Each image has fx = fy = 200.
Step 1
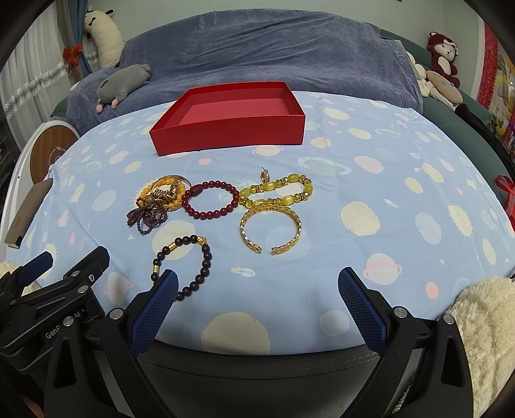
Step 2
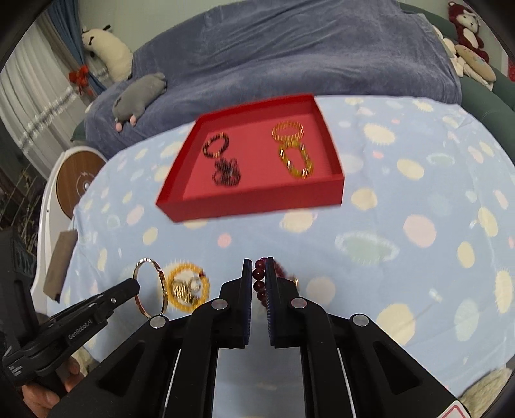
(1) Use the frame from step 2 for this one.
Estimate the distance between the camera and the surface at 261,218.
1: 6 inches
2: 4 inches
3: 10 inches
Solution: 3
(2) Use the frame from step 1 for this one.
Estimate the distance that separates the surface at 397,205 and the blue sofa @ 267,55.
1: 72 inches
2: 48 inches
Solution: 2
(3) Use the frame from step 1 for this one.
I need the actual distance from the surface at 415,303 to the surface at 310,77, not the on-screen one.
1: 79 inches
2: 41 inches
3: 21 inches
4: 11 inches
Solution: 2
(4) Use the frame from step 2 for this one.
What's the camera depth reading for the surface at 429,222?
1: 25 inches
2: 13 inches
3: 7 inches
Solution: 3
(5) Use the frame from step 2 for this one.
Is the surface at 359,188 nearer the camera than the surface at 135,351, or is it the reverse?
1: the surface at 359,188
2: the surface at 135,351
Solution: 2
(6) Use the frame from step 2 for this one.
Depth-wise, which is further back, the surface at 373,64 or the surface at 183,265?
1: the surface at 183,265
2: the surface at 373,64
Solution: 2
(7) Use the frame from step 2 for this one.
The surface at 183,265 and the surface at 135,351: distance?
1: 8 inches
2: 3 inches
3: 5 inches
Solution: 1
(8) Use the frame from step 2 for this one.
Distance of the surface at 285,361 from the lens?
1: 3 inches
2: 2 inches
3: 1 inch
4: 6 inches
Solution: 4
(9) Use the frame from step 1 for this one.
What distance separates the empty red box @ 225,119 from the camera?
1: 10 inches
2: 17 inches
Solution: 1
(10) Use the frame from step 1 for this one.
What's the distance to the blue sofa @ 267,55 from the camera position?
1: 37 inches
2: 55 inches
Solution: 1
